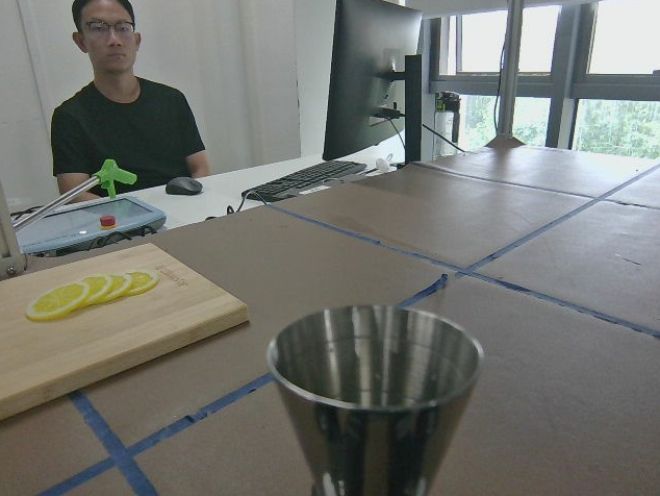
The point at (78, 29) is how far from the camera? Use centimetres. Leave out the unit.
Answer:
152.1
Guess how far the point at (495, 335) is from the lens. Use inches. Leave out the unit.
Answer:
17.1
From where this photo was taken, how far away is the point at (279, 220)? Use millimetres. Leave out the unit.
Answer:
756
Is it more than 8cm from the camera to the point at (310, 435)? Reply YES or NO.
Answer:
YES.
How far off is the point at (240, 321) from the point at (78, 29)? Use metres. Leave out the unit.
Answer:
1.482
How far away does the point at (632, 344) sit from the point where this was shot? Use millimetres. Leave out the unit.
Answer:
411
